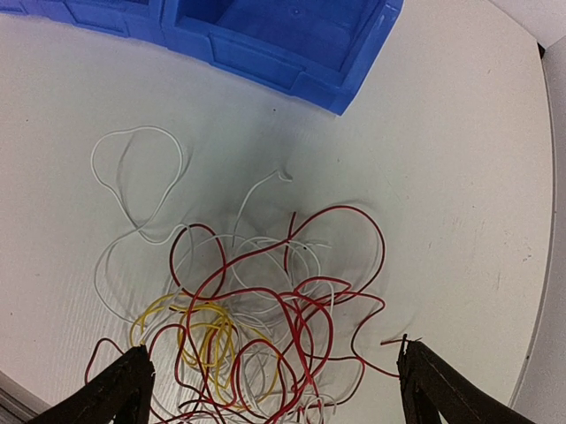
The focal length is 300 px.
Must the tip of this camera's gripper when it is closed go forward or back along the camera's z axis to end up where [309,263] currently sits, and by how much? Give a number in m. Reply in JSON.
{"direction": "forward", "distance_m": 0.134}

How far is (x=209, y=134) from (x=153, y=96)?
6.2cm

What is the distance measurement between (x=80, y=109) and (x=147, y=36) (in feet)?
0.287

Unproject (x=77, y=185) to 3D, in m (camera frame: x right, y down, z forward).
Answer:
(-0.162, -0.022, 0.210)

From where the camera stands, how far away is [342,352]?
21.9 centimetres

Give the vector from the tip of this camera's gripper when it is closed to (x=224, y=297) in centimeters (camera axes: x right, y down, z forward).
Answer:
(-3.8, 1.0, 12.1)

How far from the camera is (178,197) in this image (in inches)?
8.69

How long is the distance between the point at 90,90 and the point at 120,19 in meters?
0.070

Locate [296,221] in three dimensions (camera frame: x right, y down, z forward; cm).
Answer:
(1.5, 0.7, 23.1)

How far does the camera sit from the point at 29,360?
179mm

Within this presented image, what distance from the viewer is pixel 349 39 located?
0.264m

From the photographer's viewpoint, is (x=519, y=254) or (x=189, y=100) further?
(x=519, y=254)

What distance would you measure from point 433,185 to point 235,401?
251mm

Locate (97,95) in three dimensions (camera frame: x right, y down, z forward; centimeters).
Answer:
(-15.8, -10.3, 22.3)

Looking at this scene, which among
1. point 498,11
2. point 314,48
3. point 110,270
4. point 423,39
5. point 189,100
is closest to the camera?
point 110,270

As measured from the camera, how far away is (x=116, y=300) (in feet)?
0.661

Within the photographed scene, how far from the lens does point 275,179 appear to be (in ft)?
0.765

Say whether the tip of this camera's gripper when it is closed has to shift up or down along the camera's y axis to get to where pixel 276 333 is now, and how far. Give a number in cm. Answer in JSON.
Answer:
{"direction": "down", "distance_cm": 3.8}

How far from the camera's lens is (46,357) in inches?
7.20

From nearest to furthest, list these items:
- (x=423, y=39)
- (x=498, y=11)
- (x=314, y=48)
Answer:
(x=314, y=48)
(x=423, y=39)
(x=498, y=11)

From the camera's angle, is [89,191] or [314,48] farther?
[314,48]

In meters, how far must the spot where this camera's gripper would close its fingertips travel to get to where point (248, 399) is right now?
0.145

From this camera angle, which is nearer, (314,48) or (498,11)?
(314,48)

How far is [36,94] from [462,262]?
0.437 meters

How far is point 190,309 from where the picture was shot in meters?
0.208

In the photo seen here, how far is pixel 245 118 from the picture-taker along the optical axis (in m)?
0.238

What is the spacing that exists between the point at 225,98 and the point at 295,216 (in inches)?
4.47
